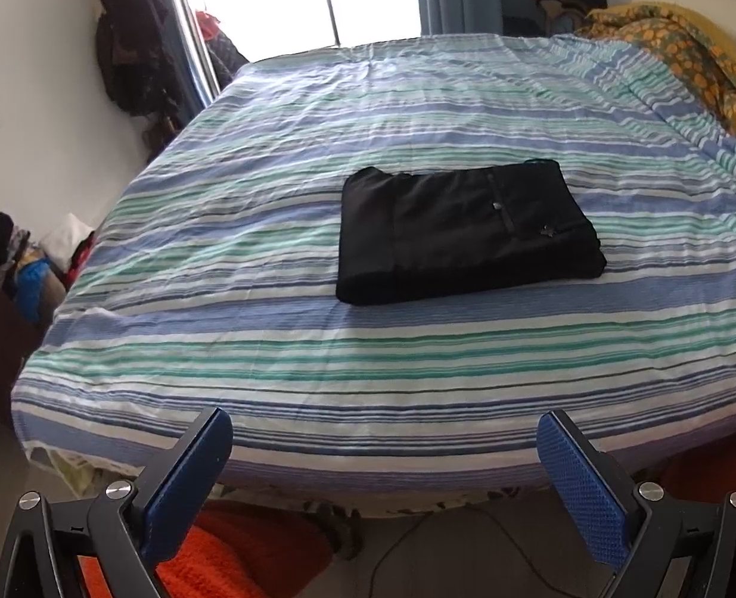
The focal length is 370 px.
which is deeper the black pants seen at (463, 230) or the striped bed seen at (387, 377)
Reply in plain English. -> Of the black pants seen at (463, 230) and the striped bed seen at (387, 377), the camera is farther from the black pants.
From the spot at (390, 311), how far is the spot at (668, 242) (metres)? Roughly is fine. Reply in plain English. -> Between the spot at (390, 311) and the spot at (668, 242), the distance is 0.43m.
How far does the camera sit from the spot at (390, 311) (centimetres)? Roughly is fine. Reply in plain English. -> From the viewpoint of this photo, the spot at (390, 311) is 40cm away.
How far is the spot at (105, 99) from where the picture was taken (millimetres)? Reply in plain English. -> The distance from the camera to the spot at (105, 99) is 1699mm.
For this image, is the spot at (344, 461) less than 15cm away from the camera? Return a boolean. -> false
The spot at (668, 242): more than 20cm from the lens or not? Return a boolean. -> true
